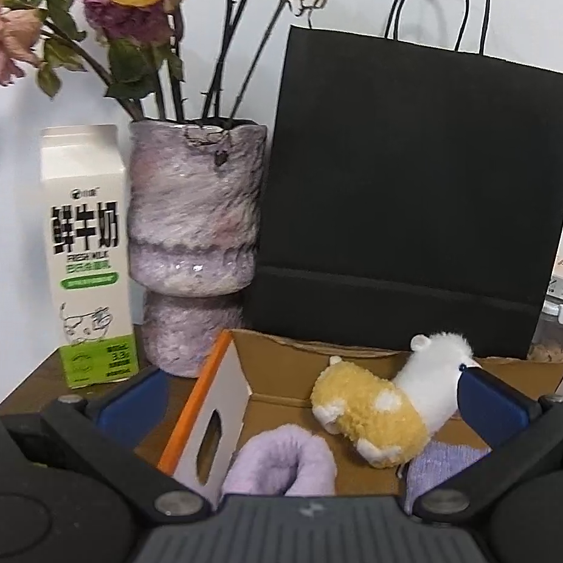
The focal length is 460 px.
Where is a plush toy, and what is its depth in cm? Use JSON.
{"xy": [391, 421], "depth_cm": 31.2}
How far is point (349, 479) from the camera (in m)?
0.32
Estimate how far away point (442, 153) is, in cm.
34.5
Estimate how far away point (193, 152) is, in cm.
34.6
